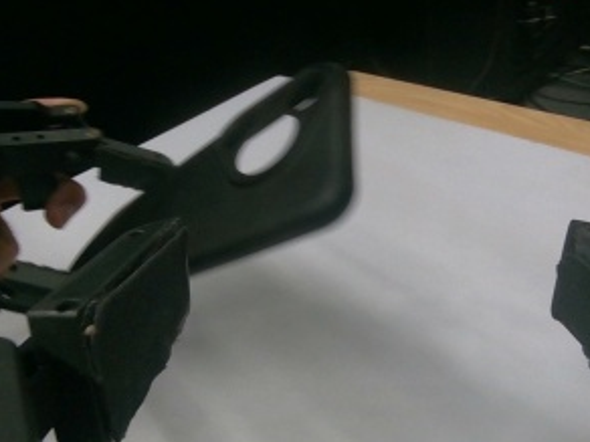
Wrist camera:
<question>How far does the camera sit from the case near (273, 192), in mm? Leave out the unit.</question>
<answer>146</answer>
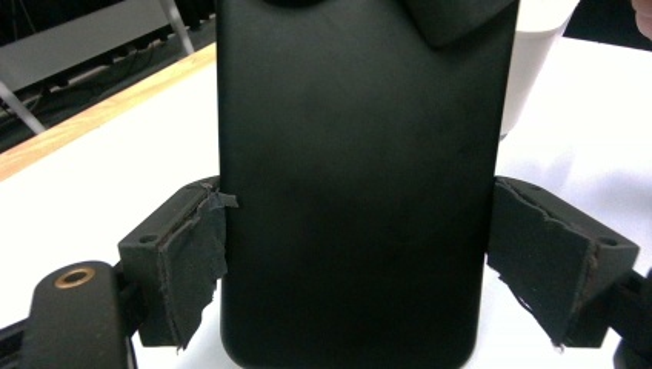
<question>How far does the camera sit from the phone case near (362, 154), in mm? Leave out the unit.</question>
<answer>85</answer>
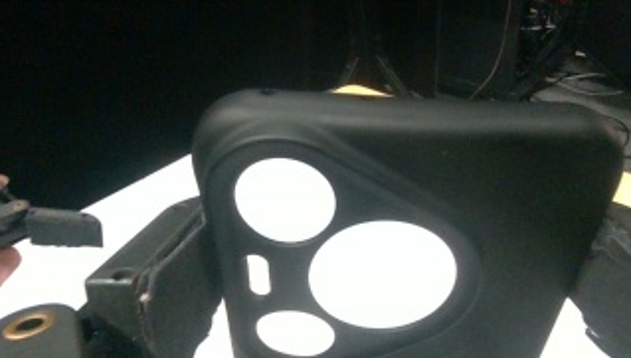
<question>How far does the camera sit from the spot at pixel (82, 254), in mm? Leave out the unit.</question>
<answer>417</answer>
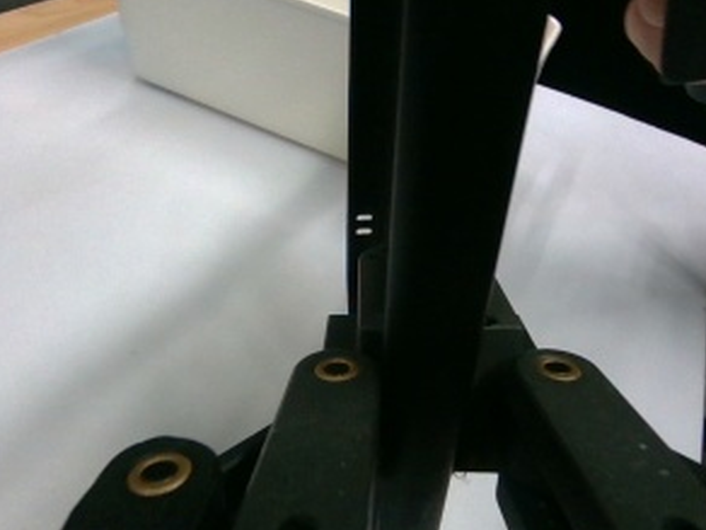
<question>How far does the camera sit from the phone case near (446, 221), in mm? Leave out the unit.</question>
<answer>59</answer>
